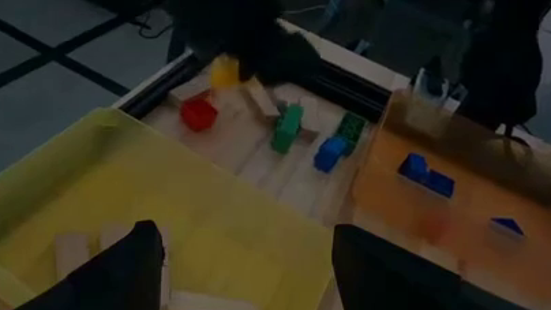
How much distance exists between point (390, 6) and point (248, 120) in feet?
8.91

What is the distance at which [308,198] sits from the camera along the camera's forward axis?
0.50 metres

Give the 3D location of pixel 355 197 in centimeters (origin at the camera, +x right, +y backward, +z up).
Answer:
(8.9, -51.9, -4.9)

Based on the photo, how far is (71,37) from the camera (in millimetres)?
2060

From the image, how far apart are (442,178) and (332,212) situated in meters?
0.16

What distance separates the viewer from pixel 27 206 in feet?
1.17

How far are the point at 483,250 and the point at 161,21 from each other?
90.75 inches

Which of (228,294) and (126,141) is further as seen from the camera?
(126,141)

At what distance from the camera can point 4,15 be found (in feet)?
6.65

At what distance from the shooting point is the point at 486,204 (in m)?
0.60

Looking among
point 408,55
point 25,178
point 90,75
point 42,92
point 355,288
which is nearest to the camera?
point 355,288

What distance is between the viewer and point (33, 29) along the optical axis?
79.46 inches

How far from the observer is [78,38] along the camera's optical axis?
6.788 feet

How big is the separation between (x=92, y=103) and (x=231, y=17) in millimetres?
1531

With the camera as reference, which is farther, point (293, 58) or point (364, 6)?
point (364, 6)

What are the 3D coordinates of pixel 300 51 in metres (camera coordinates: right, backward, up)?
(0.023, -0.434, 0.099)

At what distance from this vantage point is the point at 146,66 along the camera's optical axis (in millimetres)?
2080

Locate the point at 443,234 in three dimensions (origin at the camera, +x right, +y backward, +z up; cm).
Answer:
(17.7, -49.5, -8.5)

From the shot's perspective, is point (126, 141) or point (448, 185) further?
point (448, 185)

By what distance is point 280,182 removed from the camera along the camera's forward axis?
50.7cm

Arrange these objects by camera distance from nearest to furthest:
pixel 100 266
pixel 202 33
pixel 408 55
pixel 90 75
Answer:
pixel 100 266, pixel 202 33, pixel 90 75, pixel 408 55

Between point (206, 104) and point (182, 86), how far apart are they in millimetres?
53

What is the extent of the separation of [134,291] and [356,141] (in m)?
0.52
